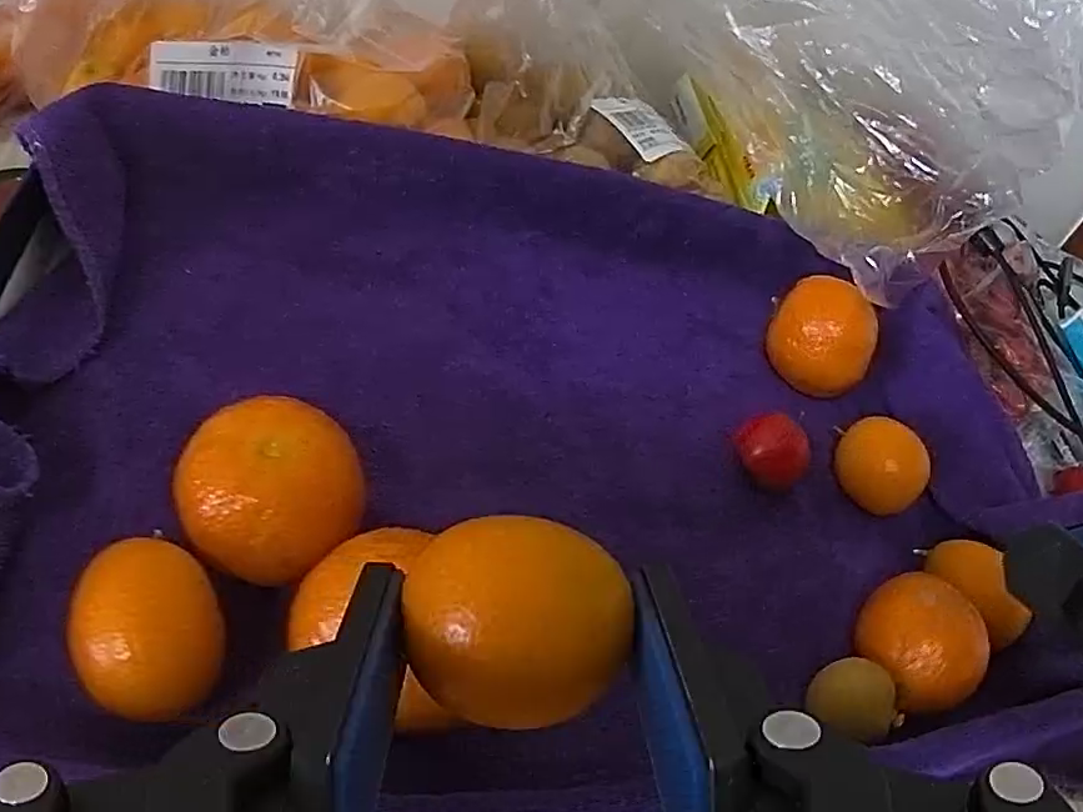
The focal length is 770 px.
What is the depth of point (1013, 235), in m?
0.362
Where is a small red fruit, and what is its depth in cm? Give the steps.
Pixel: (775, 450)
Edges: (753, 417), (796, 482)
Apparent size = √((796 - 753)² + (482 - 417)²) = 78 px
Real size ≈ 2.5 cm
Distance from the camera = focal length × real size / apparent size = 770 × 2.5 / 78 = 24.7 cm
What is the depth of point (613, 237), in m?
0.277
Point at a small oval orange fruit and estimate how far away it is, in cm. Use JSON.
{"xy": [143, 636], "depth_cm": 12.3}
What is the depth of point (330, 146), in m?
0.237
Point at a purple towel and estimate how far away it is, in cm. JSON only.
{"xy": [531, 337], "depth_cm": 24.5}
